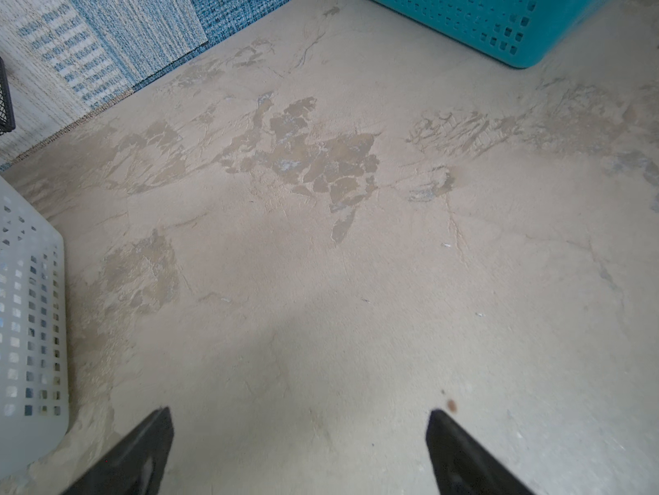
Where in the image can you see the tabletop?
[304,279]

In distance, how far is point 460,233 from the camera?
24.0cm

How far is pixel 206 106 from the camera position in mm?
326

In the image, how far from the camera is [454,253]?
0.767 ft

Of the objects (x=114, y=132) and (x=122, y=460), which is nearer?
(x=122, y=460)

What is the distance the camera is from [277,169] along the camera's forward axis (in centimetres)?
28.0

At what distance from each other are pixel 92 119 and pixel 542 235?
1.719 feet

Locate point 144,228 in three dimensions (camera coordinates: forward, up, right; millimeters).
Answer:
(268, 18, -193)

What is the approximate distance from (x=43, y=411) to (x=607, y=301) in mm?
401

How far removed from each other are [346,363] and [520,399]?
4.38 inches

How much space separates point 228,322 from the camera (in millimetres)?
227

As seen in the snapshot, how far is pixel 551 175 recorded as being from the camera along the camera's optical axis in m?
0.252

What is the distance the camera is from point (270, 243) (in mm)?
250

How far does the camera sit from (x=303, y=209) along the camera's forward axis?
26.0 cm

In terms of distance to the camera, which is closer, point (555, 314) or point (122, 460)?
point (122, 460)

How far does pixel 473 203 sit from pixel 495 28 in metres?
0.168

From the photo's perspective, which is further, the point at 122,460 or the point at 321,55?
the point at 321,55

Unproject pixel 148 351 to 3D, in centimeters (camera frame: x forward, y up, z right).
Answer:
(22.3, -8.3, -15.6)
